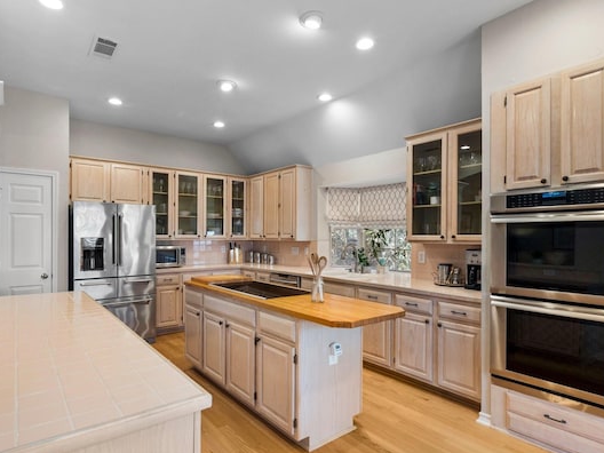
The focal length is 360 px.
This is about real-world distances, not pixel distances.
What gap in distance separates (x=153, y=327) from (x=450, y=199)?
384cm

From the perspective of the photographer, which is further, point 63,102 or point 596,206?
point 63,102

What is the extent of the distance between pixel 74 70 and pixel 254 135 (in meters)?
2.62

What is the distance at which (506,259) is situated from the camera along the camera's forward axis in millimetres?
2556

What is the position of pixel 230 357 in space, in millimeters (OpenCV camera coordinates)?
(-586, 1067, 2909)

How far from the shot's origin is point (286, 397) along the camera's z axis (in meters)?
2.33

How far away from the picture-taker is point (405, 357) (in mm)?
3348

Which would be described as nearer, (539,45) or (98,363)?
(98,363)

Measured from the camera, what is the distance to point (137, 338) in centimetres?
163

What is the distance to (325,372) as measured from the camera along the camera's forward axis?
240 centimetres

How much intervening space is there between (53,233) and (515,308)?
4.57 metres

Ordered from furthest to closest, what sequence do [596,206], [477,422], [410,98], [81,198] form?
[81,198] > [410,98] > [477,422] > [596,206]

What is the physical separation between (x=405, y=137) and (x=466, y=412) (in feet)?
8.14

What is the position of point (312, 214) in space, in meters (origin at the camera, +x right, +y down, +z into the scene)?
(0.15, -0.17, 5.15)

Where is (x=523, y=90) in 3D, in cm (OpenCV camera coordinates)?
(147, -90, 247)

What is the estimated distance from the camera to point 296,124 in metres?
4.80

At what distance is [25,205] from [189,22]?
285 cm

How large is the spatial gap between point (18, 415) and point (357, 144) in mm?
4079

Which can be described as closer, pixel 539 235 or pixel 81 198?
pixel 539 235

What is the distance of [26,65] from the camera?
10.4ft

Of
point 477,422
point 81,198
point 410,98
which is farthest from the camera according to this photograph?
point 81,198

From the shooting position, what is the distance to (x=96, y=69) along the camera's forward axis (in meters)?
3.27

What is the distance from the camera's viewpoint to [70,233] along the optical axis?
4132mm
